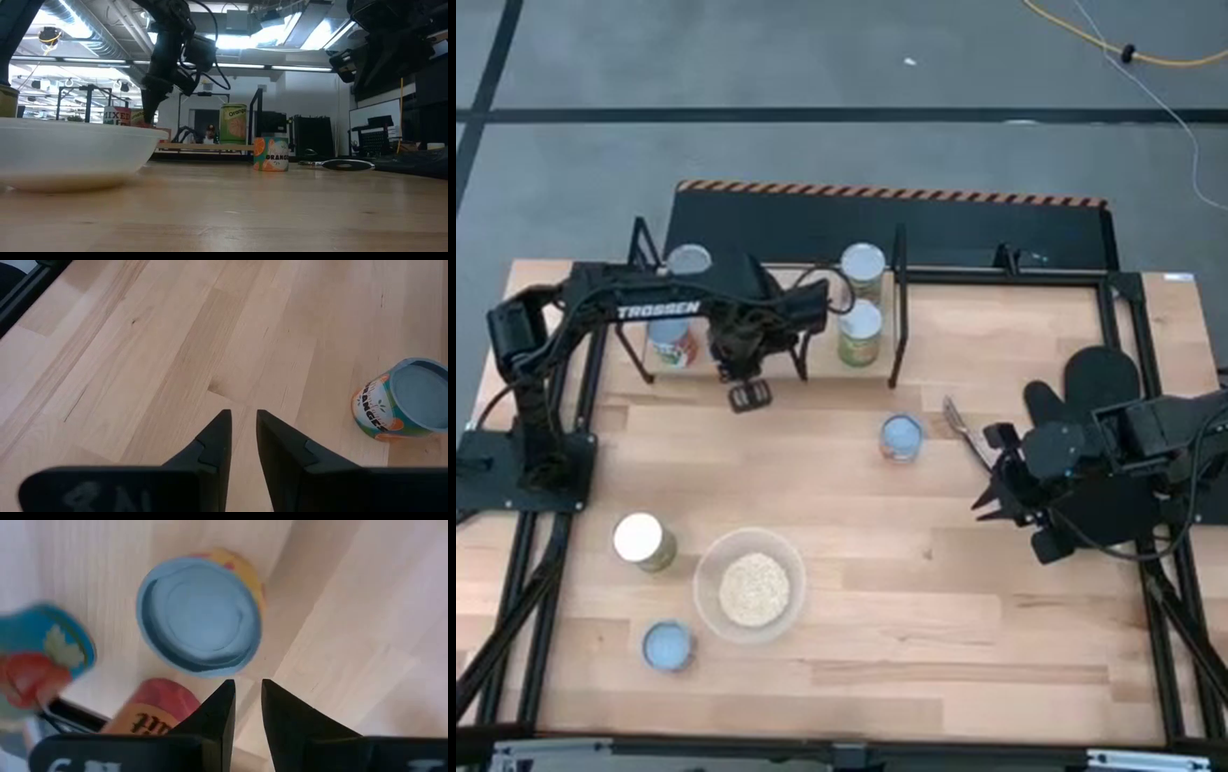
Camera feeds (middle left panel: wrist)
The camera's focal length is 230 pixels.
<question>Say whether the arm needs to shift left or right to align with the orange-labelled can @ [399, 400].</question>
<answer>right</answer>
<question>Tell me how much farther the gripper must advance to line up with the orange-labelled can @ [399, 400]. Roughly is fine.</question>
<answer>7 centimetres</answer>
